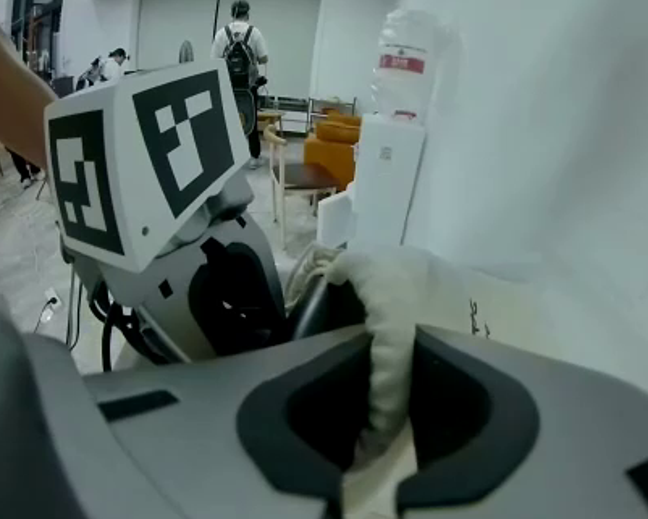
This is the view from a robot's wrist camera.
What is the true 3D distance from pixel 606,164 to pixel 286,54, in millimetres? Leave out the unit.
4484
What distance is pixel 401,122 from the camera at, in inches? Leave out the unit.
36.1
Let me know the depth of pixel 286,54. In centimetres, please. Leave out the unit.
319.0
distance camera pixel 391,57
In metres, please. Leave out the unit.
0.765
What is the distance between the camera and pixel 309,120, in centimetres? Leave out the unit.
370.1
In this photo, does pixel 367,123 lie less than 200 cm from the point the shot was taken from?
Yep.
